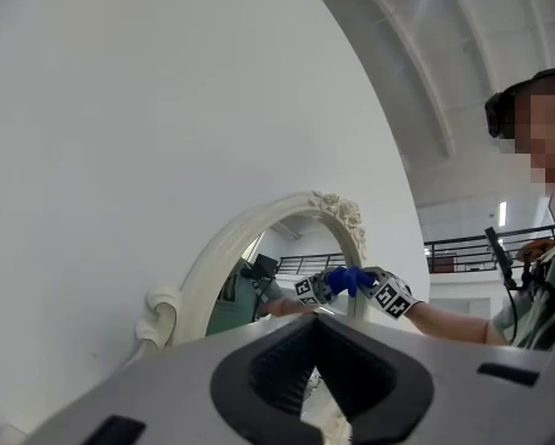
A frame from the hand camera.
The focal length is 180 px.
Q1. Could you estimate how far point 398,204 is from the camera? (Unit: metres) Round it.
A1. 1.02 m

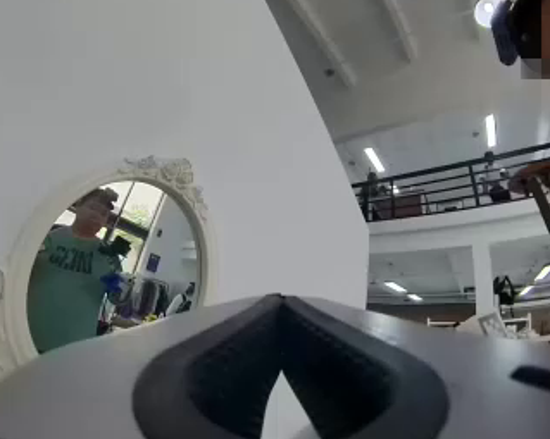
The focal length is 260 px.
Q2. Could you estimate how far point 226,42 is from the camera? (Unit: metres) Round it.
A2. 0.97 m

